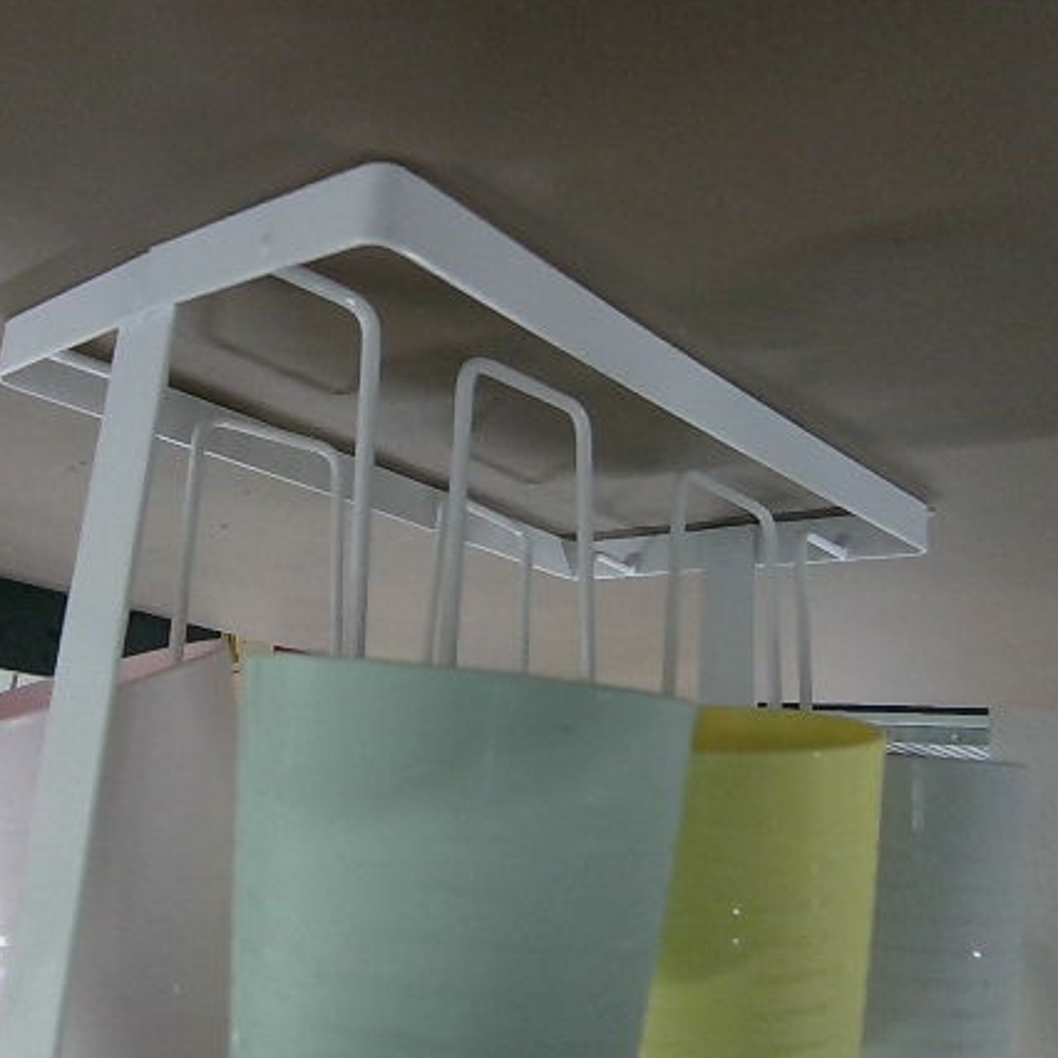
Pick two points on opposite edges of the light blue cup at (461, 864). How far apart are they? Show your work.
Actual span: about 6.4 cm
Endpoints: (237, 854), (668, 875)
Span in pixels = sqrt((668 - 237)^2 + (875 - 854)^2) = 432 px
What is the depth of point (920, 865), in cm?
25.3
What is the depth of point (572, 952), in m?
0.156
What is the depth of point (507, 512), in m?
0.393
